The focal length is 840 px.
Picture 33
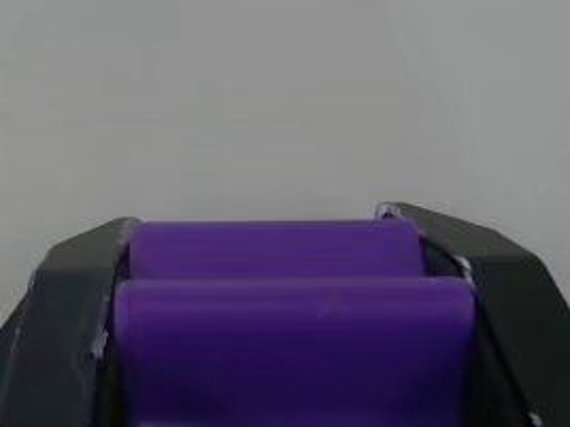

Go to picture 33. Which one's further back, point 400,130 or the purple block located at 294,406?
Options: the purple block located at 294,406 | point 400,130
point 400,130

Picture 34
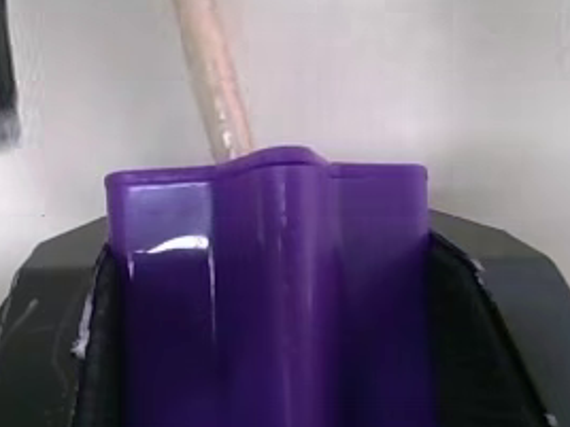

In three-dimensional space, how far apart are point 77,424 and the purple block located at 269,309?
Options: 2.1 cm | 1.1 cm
2.1 cm

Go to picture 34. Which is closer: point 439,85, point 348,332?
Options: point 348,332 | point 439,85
point 348,332

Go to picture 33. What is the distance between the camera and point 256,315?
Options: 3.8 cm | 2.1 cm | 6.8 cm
6.8 cm

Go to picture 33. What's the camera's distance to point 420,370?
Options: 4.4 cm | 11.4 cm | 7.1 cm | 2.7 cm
7.1 cm

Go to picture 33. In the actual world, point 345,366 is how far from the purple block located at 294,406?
0.6 cm

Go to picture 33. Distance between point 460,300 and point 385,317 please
0.7 cm

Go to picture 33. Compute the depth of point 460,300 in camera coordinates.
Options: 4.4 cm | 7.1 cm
7.1 cm

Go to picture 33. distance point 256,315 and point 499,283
2.1 cm

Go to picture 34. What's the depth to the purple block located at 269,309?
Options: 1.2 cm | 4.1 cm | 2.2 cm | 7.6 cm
7.6 cm

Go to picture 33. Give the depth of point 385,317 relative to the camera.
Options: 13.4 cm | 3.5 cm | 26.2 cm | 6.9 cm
6.9 cm

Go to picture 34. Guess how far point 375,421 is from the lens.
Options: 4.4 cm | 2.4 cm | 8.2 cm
8.2 cm

